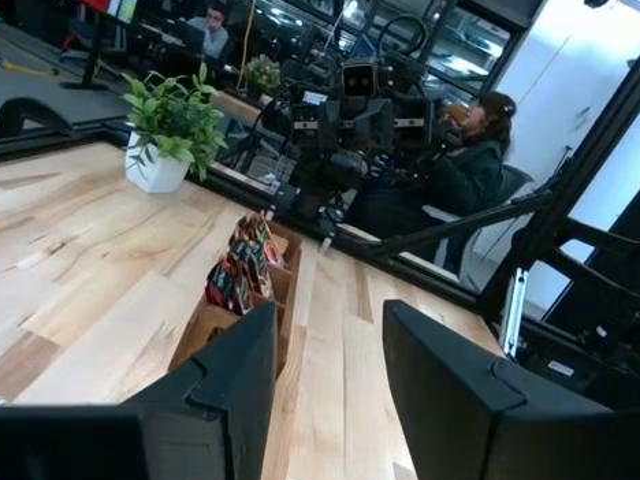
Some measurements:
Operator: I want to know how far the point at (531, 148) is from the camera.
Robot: Approximately 361 cm
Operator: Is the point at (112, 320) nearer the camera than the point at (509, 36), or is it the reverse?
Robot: The point at (112, 320)
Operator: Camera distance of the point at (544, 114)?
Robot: Approximately 355 cm
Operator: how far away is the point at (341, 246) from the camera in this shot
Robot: Approximately 78 cm
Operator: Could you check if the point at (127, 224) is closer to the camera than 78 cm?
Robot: Yes
